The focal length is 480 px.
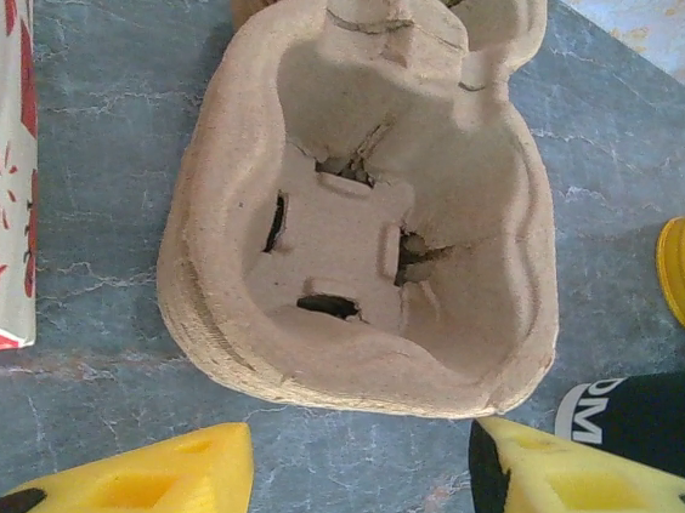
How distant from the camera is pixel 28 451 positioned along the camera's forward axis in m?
0.155

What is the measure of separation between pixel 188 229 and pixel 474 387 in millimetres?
78

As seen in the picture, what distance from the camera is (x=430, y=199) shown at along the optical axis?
16.3 cm

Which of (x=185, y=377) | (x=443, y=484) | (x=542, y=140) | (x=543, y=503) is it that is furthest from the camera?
(x=542, y=140)

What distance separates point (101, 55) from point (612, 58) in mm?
359

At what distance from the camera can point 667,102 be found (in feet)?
1.280

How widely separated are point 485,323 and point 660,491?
0.259ft

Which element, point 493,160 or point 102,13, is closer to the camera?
point 493,160

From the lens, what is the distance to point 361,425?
0.208m

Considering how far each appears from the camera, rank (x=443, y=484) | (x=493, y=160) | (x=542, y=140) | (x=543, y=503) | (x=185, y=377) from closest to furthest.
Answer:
1. (x=543, y=503)
2. (x=493, y=160)
3. (x=185, y=377)
4. (x=443, y=484)
5. (x=542, y=140)

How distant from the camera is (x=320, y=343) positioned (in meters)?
0.106

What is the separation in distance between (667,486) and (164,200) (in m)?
0.182

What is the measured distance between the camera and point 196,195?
99 millimetres

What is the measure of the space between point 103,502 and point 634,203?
372mm

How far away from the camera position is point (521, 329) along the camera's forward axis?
0.431ft

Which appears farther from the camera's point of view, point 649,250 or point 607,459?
point 649,250

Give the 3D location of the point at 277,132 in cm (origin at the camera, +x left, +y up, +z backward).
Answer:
(1.5, 2.9, -11.3)

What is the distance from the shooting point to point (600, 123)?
34.0cm

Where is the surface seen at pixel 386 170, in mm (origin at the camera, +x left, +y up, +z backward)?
(-16, 30, -168)

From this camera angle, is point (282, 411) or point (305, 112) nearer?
point (305, 112)

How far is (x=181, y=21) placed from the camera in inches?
8.40

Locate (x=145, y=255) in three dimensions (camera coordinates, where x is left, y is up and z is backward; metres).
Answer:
(0.076, 0.000, -0.185)

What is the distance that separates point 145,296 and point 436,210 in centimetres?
11.3
